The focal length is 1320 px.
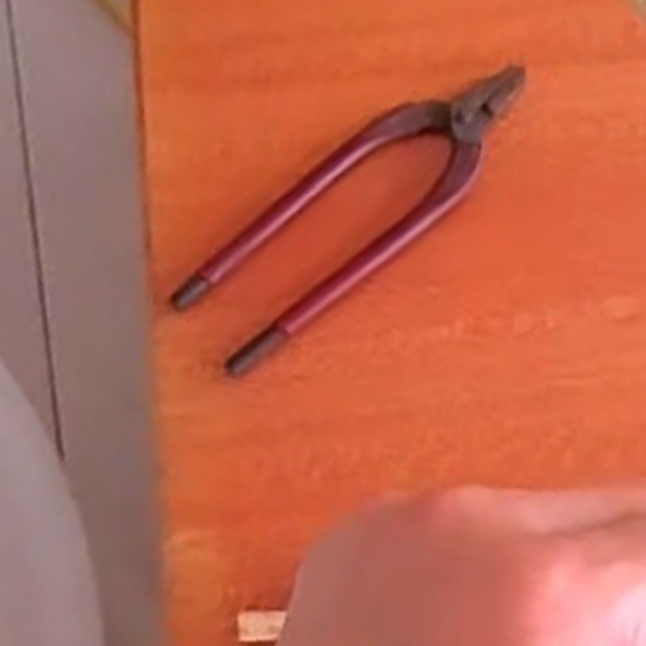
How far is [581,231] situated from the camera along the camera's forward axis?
0.480 meters

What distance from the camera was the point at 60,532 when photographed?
21.06 inches

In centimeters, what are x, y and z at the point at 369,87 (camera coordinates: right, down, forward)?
(1.8, -8.9, 51.2)

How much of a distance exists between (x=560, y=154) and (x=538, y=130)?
0.012 m

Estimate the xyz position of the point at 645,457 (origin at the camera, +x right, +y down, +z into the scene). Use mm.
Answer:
(113, 47, 453)

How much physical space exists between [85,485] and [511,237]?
0.349 metres

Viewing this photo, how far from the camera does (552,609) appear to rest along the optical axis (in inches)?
7.81

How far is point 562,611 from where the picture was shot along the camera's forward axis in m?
0.199

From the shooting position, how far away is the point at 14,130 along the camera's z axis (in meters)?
0.797

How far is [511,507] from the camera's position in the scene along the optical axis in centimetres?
22.4

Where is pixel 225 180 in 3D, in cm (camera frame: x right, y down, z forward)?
(-3.6, -5.2, 50.0)

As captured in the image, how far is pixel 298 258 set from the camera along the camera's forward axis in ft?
1.592

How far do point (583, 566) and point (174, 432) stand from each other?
278 millimetres

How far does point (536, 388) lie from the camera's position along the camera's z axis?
466 millimetres

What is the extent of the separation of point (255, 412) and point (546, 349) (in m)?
0.107

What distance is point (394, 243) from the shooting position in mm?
486
